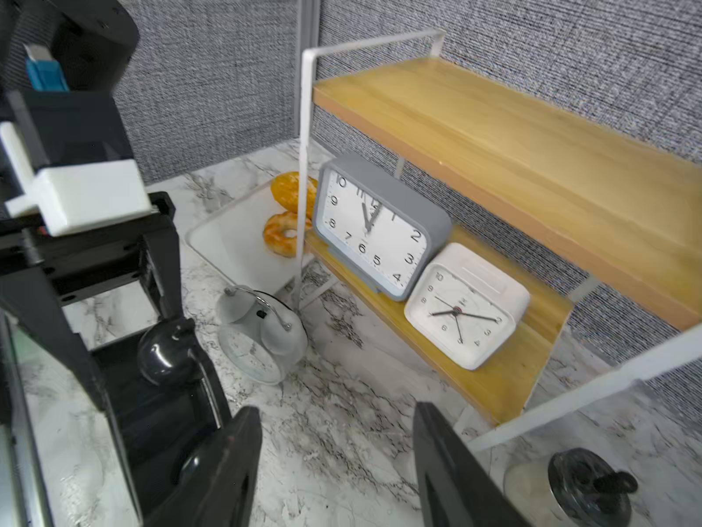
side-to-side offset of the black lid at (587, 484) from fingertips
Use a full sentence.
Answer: Compared with the fingertips, the black lid at (587, 484) sits off to the side by 24.4 cm to the right.
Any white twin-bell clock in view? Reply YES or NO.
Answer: YES
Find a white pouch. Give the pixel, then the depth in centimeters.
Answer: I don't see any white pouch in this image.
